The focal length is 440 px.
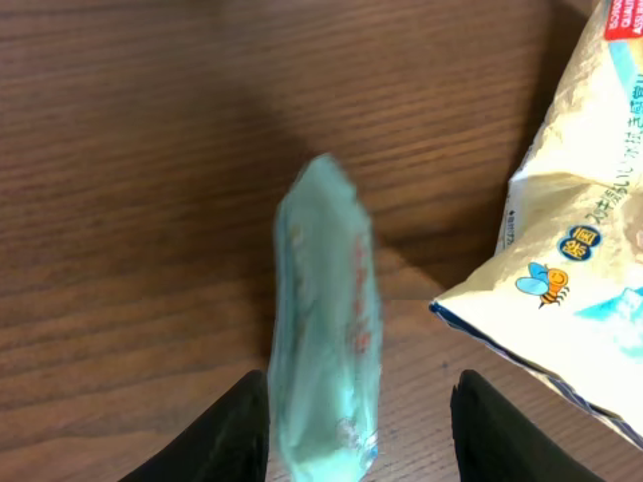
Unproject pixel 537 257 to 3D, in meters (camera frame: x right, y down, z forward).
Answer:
(0.081, 0.006, 0.156)

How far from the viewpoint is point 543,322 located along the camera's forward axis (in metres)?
0.14

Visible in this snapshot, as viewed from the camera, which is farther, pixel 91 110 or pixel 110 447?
pixel 91 110

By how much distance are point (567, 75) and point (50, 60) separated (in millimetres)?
250

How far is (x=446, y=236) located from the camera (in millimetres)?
216

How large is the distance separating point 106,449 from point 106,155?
0.421 ft

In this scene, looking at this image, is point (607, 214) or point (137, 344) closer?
point (607, 214)

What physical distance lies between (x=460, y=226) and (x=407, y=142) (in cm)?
5.1

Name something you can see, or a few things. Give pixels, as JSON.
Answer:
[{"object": "pale teal packet", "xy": [326, 322]}]

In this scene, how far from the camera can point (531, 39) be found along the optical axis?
0.24 m

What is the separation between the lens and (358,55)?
0.23 m

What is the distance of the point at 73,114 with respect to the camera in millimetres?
212

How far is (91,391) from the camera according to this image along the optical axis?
0.627 feet

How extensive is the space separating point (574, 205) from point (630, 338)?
5.9 cm

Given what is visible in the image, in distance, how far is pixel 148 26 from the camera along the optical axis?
0.22m

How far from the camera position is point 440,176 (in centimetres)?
22.2

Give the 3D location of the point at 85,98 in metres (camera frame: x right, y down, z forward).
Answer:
(-0.111, -0.067, 0.214)

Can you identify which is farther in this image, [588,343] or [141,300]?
[141,300]
